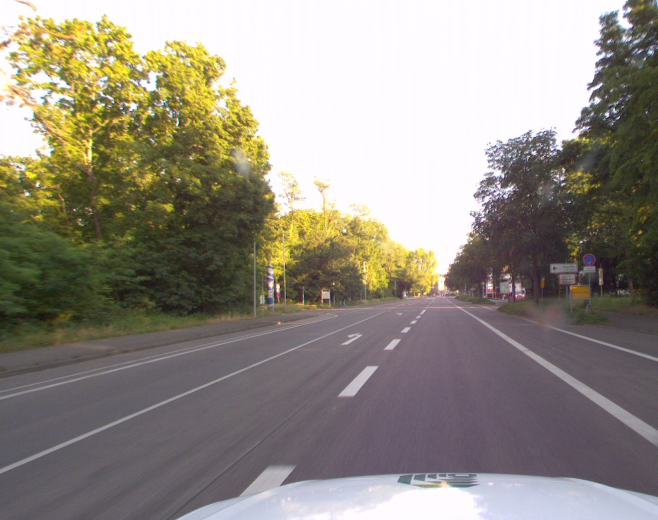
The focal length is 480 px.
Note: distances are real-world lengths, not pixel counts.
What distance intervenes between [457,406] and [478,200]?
2710 centimetres

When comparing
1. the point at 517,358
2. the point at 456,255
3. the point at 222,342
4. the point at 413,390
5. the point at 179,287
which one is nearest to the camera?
the point at 413,390

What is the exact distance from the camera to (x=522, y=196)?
29.7 m

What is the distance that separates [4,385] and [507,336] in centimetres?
1396

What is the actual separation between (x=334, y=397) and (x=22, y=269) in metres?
18.9

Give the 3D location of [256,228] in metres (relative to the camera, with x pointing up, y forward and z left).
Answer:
(2.00, 34.26, 4.42)

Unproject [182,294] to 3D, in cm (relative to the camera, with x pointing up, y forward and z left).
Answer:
(-222, 3275, 866)

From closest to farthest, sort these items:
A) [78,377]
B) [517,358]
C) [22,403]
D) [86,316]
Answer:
[22,403] < [517,358] < [78,377] < [86,316]

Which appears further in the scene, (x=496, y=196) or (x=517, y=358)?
(x=496, y=196)

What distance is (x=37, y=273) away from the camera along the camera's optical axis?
71.8ft

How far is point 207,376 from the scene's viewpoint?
10.7 metres

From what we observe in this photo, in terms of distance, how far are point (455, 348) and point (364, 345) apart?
3172 millimetres

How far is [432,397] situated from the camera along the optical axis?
6.86 metres

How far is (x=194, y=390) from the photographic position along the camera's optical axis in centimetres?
910

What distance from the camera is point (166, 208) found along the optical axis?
32.9 m

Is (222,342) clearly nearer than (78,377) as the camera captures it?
No

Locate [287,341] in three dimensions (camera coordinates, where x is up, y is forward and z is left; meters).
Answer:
(-3.04, 18.52, 1.34)

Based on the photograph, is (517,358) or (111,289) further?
(111,289)

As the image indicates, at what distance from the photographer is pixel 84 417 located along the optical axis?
302 inches

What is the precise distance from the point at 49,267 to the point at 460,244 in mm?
58046

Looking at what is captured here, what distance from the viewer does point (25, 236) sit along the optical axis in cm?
2355

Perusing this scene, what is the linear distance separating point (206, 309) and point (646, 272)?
30201 millimetres

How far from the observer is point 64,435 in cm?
661
